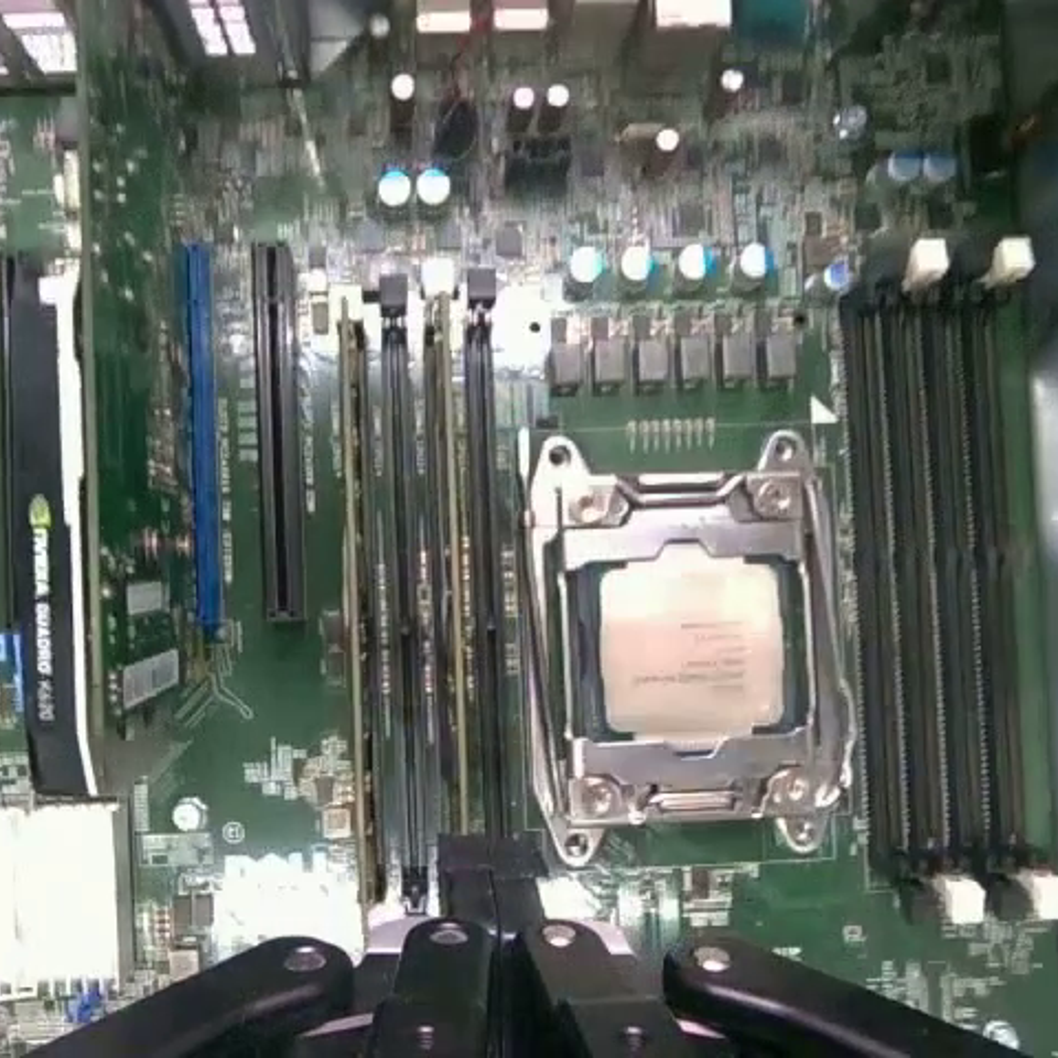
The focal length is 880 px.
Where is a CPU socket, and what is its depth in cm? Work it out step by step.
Pixel: (682, 638)
Edge pixels: (677, 474), (694, 822)
Apparent size = √((694 - 677)² + (822 - 474)²) = 348 px
True size ≈ 8.3 cm
Depth = focal length · true size / apparent size = 880 · 8.3 / 348 = 21.0 cm
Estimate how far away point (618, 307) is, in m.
0.21
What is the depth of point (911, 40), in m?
0.22
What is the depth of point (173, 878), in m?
0.21
